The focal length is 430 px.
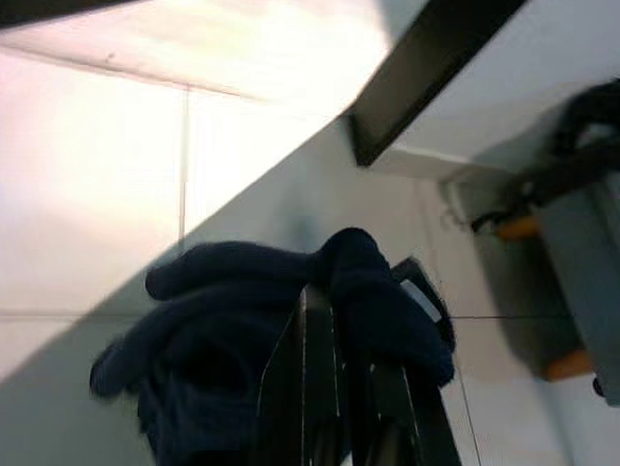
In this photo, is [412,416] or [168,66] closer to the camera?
[412,416]

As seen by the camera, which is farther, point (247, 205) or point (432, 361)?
point (247, 205)

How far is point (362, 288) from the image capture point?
86 millimetres

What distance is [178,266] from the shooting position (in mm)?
166

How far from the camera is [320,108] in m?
1.005

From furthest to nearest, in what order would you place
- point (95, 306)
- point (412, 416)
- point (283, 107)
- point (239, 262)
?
point (283, 107) > point (95, 306) > point (239, 262) > point (412, 416)

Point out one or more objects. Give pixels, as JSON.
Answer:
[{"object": "garment", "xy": [254, 317]}]

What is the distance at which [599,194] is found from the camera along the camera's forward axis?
85.5cm

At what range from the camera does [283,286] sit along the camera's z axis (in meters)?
0.128

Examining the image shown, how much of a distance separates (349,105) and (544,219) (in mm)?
527

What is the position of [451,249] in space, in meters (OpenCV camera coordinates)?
(0.350, 0.041, 1.059)

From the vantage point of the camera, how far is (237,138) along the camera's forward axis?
0.887 meters

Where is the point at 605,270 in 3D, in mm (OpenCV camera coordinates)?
(599, 76, 859)

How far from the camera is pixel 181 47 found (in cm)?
83.3

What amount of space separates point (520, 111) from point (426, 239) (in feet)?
1.137

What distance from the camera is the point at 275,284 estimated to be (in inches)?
5.10

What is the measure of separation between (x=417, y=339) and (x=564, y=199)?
3.320 feet

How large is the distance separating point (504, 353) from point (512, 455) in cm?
21.8
